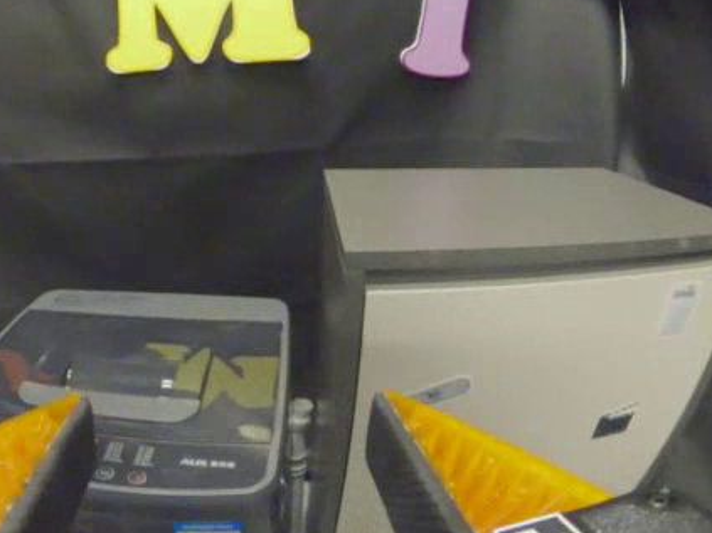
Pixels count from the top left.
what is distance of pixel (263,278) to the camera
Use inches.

41.4 in or so.

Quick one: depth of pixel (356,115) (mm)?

948 mm or so.

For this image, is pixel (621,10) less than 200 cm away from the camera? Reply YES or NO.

YES

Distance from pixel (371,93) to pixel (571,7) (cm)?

Best guess: 45.8 cm.

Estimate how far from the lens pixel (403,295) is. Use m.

Pixel (403,295) sits about 0.380 m away.

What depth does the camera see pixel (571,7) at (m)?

It's 0.878 m away.

